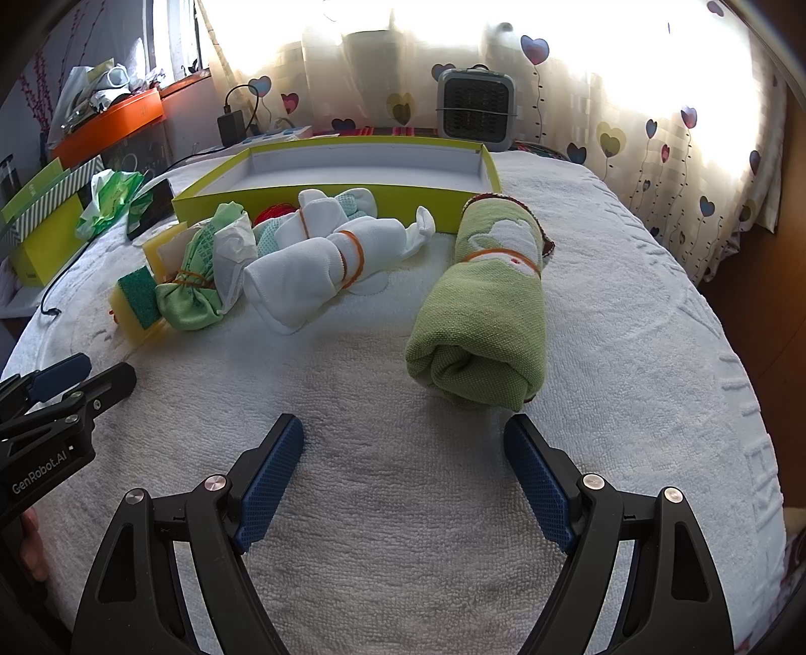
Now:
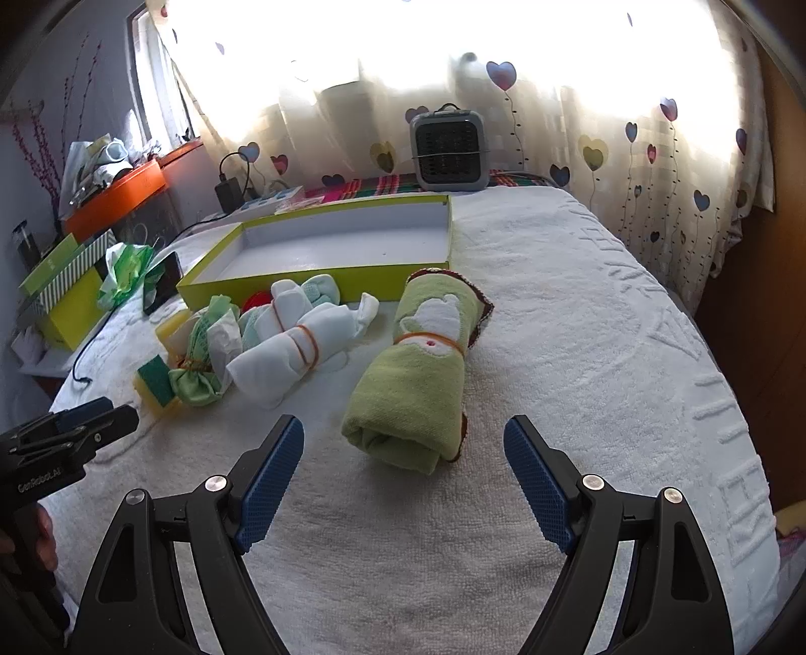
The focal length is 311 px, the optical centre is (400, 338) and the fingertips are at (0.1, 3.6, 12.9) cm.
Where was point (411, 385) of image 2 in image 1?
[504, 299]
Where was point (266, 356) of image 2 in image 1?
[302, 258]
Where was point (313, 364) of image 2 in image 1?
[352, 279]
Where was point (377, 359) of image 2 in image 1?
[449, 273]
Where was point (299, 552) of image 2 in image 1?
[338, 523]
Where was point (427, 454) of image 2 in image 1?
[517, 386]
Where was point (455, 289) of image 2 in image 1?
[525, 217]
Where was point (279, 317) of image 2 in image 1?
[307, 227]
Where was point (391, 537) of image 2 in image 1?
[463, 495]
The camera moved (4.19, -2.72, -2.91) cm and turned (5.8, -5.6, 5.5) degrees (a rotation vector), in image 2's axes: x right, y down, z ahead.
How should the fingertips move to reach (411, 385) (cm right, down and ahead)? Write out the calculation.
Same point in image 1: (504, 299)
Lens distortion: small
Corrected for the turn = (504, 299) rotated by (-5.8, 5.6, -5.5) degrees = (535, 318)
Parallax in x = 535 - 411 = 124 px
Pixels from centre = 535 - 400 = 135 px
Depth = (focal length * move right - pixels from centre * move ahead) / parallax = (311 * 4.19 - 135 * (-2.91)) / 124 = (1303.09 - (-392.85)) / 124 = 1695.94 / 124 = 13.7 cm
Right of the camera = (x - centre x) * depth / focal length = (411 - 400) * 13.7 / 311 = 0.5 cm
Down from the camera = (y - centre y) * depth / focal length = (385 - 338) * 13.7 / 311 = 2.1 cm
From the fingertips = (right, down, depth) - fingertips = (0.5, 2.1, 13.7) - (0.1, 3.6, 12.9) = (0.4, -1.5, 0.8) cm
Between the fingers? maybe
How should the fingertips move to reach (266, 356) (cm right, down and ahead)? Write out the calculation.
Same point in image 1: (302, 258)
Lens distortion: small
Corrected for the turn = (302, 258) rotated by (-5.8, 5.6, -5.5) degrees = (331, 300)
Parallax in x = 331 - 266 = 65 px
Pixels from centre = 331 - 400 = -69 px
Depth = (focal length * move right - pixels from centre * move ahead) / parallax = (311 * 4.19 - (-69) * (-2.91)) / 65 = (1303.09 - 200.79) / 65 = 1102.3 / 65 = 17.0 cm
Right of the camera: about -7.8 cm
Down from the camera: about 1.1 cm
From the fingertips = (right, down, depth) - fingertips = (-7.8, 1.1, 17.0) - (0.1, 3.6, 12.9) = (-7.9, -2.5, 4.1) cm
Between the fingers? no
